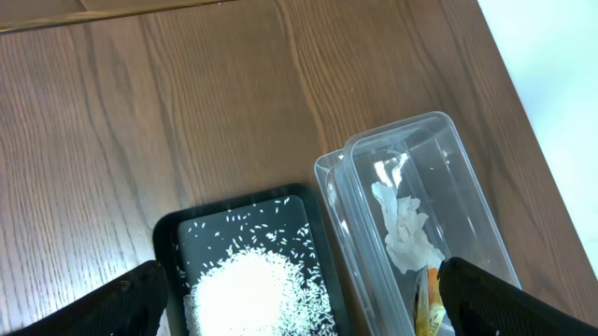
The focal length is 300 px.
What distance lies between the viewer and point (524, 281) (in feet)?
1.440

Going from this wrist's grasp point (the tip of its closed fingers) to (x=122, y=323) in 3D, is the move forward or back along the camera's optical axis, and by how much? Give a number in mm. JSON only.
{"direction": "back", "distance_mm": 23}

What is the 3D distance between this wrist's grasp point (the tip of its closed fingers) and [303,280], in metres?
0.304

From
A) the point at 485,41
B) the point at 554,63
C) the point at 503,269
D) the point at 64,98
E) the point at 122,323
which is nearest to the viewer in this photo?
the point at 122,323

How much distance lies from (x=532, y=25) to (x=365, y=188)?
1.220 feet

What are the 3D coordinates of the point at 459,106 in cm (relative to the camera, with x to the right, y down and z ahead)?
(25.1, -9.8, 47.9)

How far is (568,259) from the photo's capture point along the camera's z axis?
0.459 meters

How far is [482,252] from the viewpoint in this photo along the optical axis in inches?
14.01

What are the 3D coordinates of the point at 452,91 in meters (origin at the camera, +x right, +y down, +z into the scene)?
(0.242, -0.125, 0.483)

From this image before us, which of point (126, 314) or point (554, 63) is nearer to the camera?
point (126, 314)

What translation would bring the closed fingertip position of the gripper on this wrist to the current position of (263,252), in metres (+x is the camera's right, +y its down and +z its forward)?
(-0.045, 0.071, 0.284)

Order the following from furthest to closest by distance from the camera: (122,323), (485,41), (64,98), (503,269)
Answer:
1. (485,41)
2. (64,98)
3. (503,269)
4. (122,323)

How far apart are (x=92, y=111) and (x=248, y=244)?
25.9 cm

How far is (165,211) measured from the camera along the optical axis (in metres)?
0.371

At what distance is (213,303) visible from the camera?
357 millimetres

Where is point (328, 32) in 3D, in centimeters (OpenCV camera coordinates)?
(4.2, -21.0, 46.3)

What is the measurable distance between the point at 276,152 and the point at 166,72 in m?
0.183

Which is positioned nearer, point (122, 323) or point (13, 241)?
point (122, 323)

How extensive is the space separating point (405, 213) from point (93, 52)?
1.500ft

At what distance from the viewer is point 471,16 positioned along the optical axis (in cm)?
52.1

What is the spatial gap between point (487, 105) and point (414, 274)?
30.4 cm

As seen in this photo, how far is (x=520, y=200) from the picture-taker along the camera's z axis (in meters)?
0.465

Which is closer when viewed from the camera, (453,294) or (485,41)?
(453,294)

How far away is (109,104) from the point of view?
38.5cm

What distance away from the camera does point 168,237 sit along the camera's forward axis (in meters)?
0.362

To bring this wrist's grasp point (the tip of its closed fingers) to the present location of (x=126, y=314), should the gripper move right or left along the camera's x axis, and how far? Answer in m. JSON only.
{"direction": "left", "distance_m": 0.042}

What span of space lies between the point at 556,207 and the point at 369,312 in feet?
1.151
